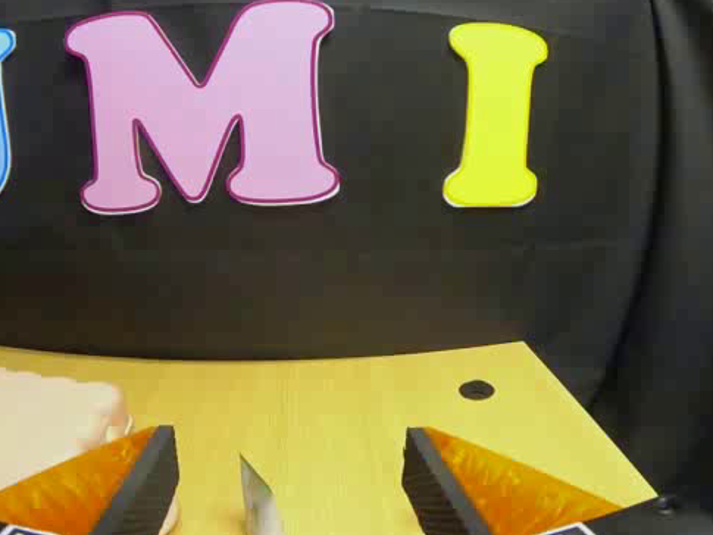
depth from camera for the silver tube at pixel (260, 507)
Approximately 14.2 inches.
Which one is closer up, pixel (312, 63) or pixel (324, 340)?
Pixel (312, 63).
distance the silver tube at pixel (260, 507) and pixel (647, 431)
Approximately 32.1 inches.
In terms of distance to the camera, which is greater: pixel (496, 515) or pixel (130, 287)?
Pixel (130, 287).
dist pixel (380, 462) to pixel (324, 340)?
Approximately 10.7 inches.
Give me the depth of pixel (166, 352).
Approximately 29.3 inches.
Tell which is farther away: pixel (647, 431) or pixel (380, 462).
Pixel (647, 431).
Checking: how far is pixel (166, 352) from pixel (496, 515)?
Approximately 29.3 inches.
